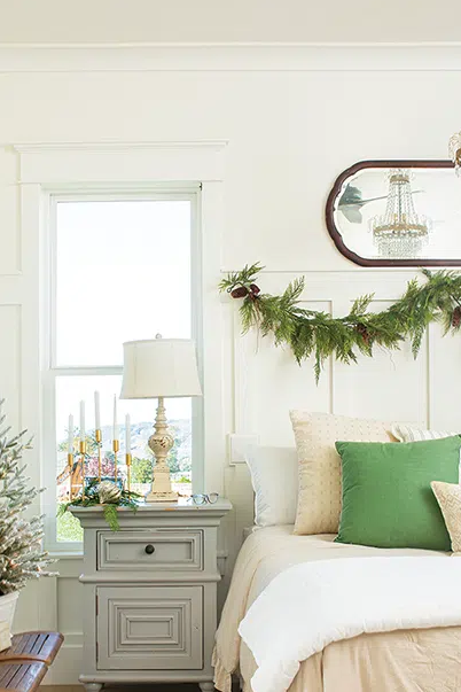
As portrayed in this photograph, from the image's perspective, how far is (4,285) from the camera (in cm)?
417

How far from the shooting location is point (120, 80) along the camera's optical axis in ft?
14.2

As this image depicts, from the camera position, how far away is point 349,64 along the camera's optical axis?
171 inches

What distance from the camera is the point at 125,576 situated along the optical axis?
362 cm

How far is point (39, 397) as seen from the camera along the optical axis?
4131 mm

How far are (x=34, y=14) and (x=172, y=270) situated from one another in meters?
1.28

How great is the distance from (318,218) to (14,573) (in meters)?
2.25

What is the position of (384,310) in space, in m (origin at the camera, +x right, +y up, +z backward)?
(0.74, 0.16, -4.23)

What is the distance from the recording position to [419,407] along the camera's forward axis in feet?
13.7

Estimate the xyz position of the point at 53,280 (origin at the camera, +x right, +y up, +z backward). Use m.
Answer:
(-0.87, 0.32, -4.32)

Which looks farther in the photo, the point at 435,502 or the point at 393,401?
the point at 393,401

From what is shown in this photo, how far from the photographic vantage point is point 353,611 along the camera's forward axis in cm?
214

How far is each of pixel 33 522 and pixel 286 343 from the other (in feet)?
5.16

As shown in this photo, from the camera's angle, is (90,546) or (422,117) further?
(422,117)

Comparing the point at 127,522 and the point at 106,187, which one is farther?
the point at 106,187

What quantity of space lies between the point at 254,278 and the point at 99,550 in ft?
4.84

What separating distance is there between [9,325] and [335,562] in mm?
2233

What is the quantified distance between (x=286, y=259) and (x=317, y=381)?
603 millimetres

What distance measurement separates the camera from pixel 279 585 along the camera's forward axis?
258 centimetres

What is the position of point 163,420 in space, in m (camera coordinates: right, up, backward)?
(-0.31, -0.34, -3.95)

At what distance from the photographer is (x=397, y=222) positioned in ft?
14.0
